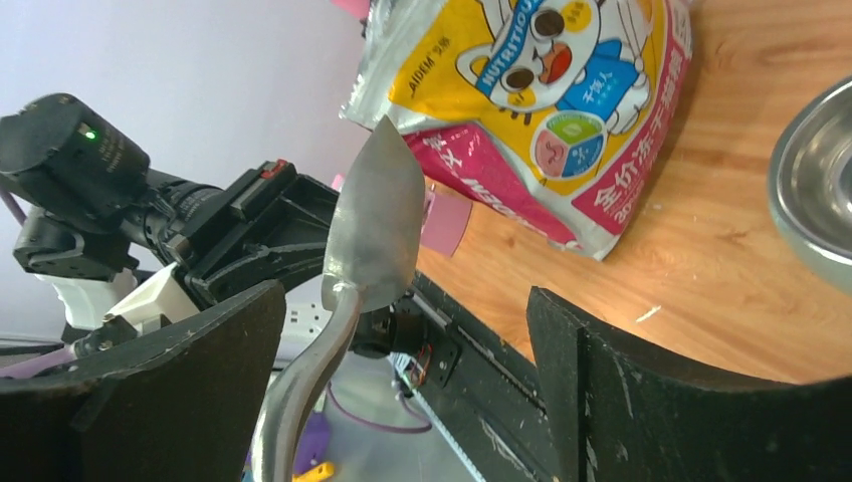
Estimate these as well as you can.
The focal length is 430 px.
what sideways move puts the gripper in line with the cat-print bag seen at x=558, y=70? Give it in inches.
Right 4.4 in

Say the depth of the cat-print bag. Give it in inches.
13.2 in

